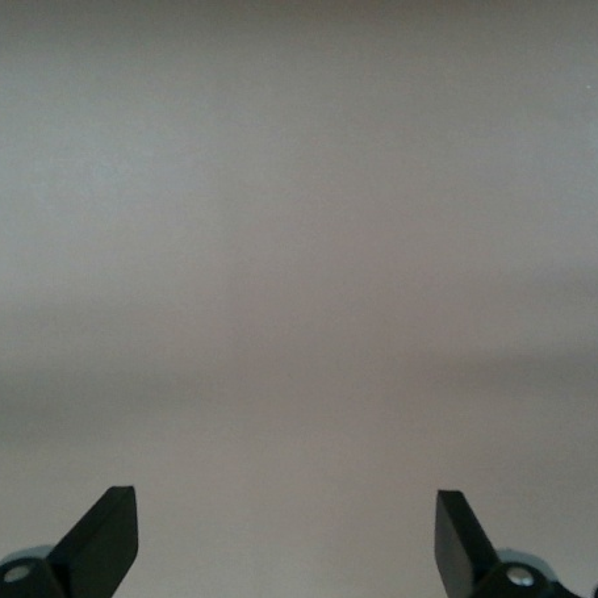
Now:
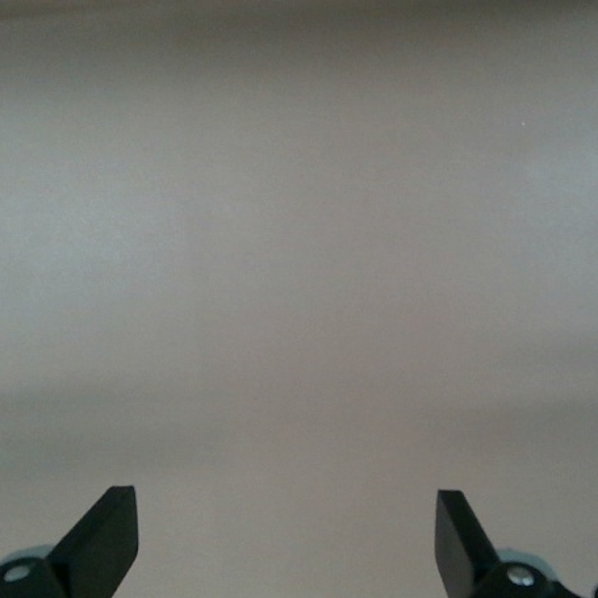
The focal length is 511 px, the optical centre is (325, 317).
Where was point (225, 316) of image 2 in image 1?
[259, 290]
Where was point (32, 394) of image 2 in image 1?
[64, 365]
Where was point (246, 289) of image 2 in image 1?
[281, 263]
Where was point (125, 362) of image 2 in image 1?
[157, 334]
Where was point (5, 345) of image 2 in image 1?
[35, 315]
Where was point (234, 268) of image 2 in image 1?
[269, 241]
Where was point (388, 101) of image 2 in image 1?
[439, 59]
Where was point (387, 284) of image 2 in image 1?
[429, 260]
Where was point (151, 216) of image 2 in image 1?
[182, 183]
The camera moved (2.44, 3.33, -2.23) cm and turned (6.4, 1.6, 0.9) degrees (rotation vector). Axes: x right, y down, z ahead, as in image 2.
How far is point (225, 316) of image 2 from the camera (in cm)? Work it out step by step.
Same point in image 1: (259, 290)
Lens distortion: small
Corrected for the turn = (259, 290) rotated by (-6.4, -1.6, -0.9) degrees = (244, 348)
Parallax in y = 348 − 316 = 32 px
Pixels from centre = 348 − 317 = 31 px
Depth = (focal length × move down − pixels from centre × move ahead) ÷ parallax = (511 × 3.33 − 31 × (-2.23)) ÷ 32 = (1701.63 − (-69.13)) ÷ 32 = 1770.76 ÷ 32 = 55.3 cm
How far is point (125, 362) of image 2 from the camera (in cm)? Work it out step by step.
Same point in image 1: (157, 334)
Lens distortion: small
Corrected for the turn = (157, 334) rotated by (-6.4, -1.6, -0.9) degrees = (140, 395)
Parallax in y = 395 − 362 = 33 px
Pixels from centre = 395 − 317 = 78 px
Depth = (focal length × move down − pixels from centre × move ahead) ÷ parallax = (511 × 3.33 − 78 × (-2.23)) ÷ 33 = (1701.63 − (-173.94)) ÷ 33 = 1875.57 ÷ 33 = 56.8 cm
